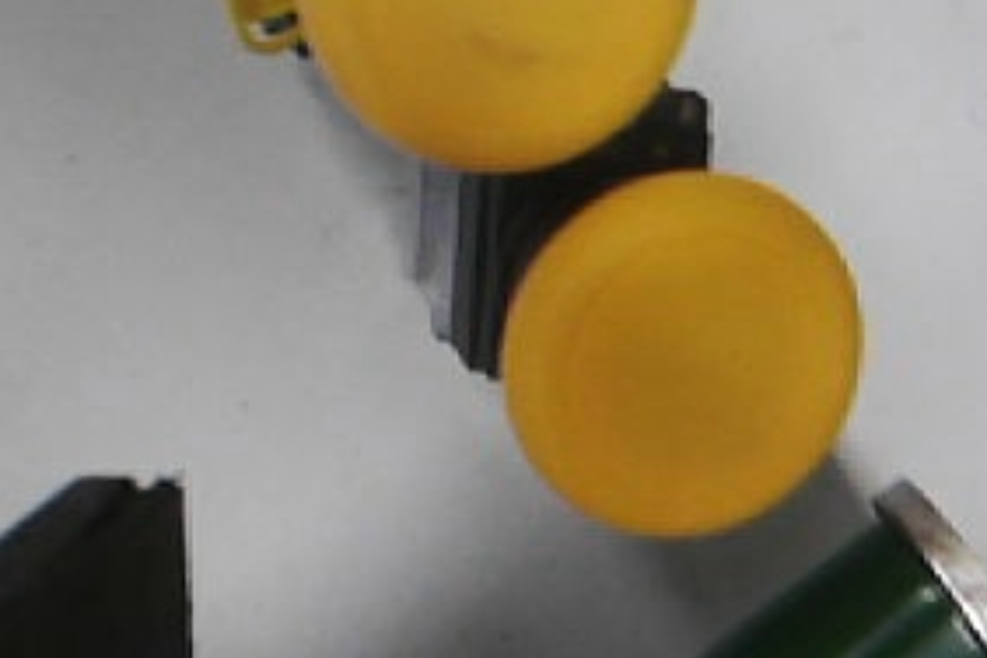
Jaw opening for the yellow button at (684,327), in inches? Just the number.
1.5
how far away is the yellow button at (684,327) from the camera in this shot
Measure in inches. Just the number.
6.9
